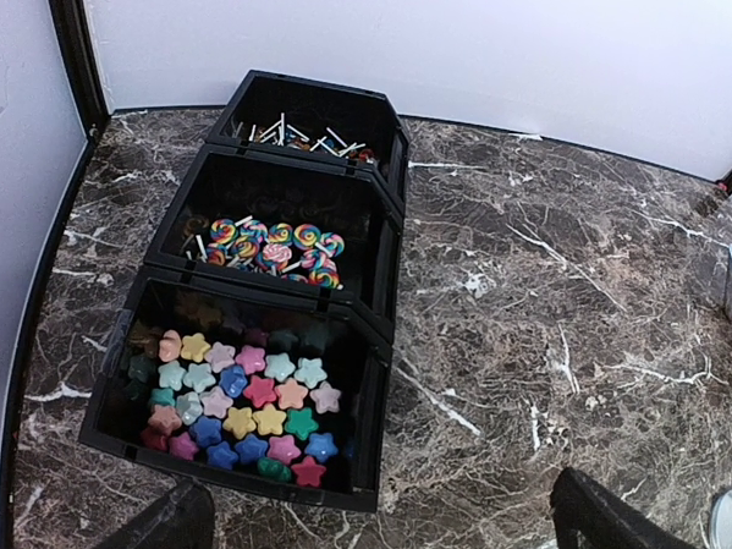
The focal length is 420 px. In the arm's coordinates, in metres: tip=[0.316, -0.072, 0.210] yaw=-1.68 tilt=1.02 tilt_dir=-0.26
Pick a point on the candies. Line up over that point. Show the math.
Candies: pixel (234, 378)
Spot straight below the gripper: (316, 519)
Error right in the image ≈ -0.065 m
Error up in the image ≈ 0.094 m
Image right, in the arm's axes = (cos(yaw), sin(yaw)) = (cos(-1.68), sin(-1.68)) = (-0.109, -0.994)
Image up, in the arm's axes = (-sin(yaw), cos(yaw)) = (0.994, -0.109)
Move = error right * image right + error up * image up = -0.065 * (-0.109, -0.994) + 0.094 * (0.994, -0.109) = (0.101, 0.054) m
New position = tip + move = (0.316, -0.072) + (0.101, 0.054) = (0.417, -0.018) m
Distance to move = sqrt(0.101^2 + 0.054^2) = 0.115 m
Lined up to begin with (within 0.02 m)? 0.115 >= 0.02, so no
